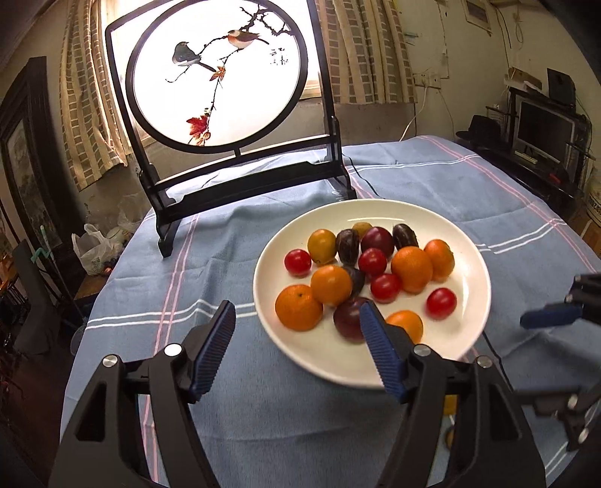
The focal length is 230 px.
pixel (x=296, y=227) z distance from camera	11.8 inches.
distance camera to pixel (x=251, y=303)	9.9 inches.
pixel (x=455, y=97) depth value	34.4 inches.
